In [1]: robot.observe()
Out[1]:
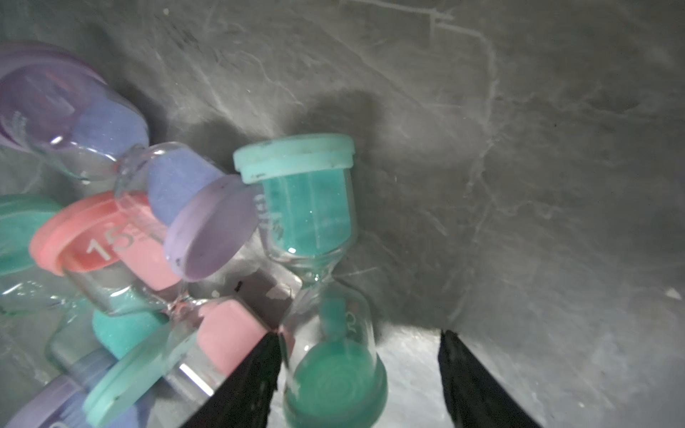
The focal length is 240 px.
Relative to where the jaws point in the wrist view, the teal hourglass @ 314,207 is five centimetres up.
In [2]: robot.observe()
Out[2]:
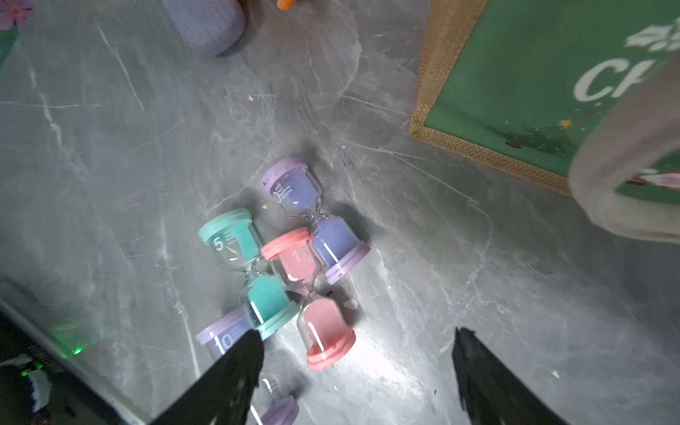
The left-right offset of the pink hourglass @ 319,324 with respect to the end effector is three centimetres to the left.
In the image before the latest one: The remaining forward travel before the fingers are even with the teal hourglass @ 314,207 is two centimetres.
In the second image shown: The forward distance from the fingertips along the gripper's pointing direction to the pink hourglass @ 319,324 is seven centimetres.
